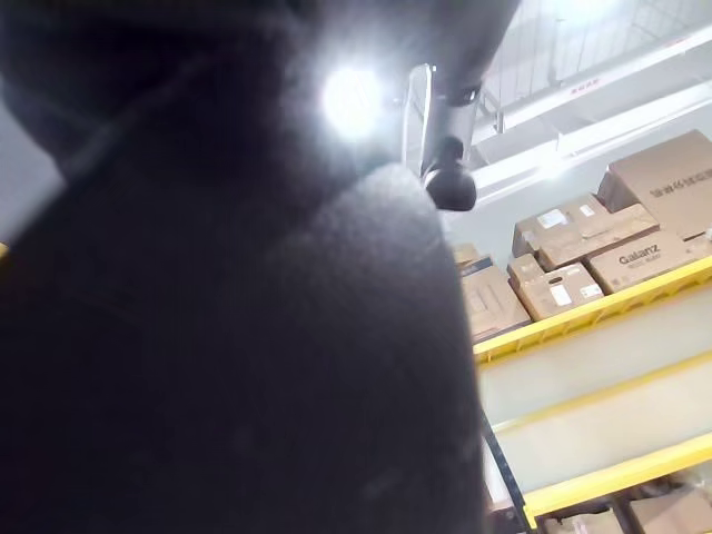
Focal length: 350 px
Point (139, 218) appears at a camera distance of 71 millimeters.
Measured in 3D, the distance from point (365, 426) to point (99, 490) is 51 millimeters.
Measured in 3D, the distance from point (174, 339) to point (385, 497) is 52 millimeters.
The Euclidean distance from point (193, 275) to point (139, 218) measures 16 millimeters.
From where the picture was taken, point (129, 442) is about 67 millimeters away.
